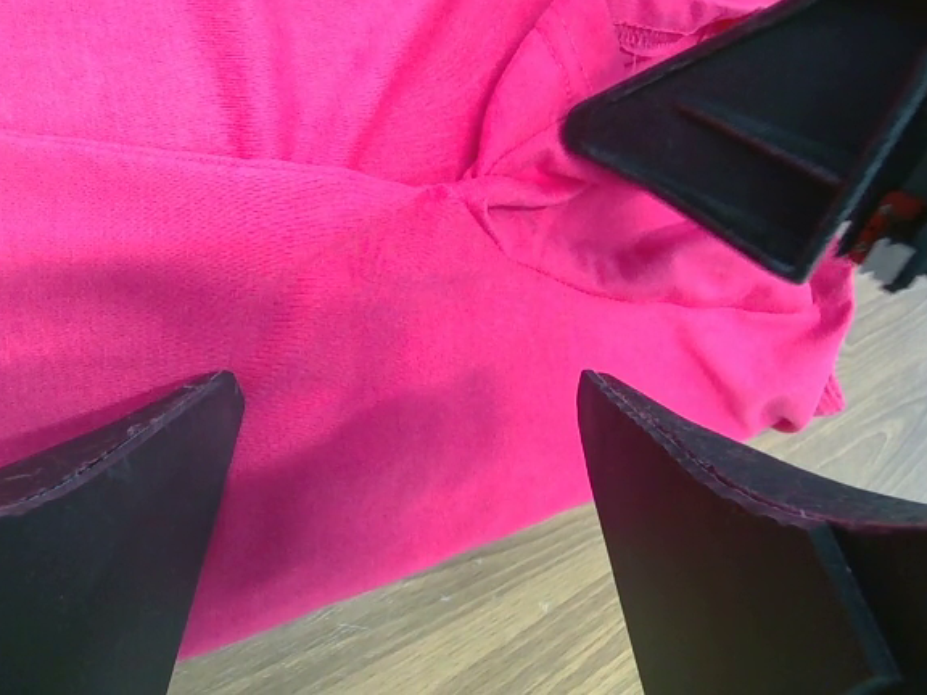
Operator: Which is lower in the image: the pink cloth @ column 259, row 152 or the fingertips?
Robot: The fingertips are lower in the image.
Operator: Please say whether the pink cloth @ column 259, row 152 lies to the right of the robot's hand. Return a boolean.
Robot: false
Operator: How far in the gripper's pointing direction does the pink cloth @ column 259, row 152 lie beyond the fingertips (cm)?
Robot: About 5 centimetres along the axis.
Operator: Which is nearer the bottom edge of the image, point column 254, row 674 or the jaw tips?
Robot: Point column 254, row 674 is nearer the bottom of the image than the jaw tips.
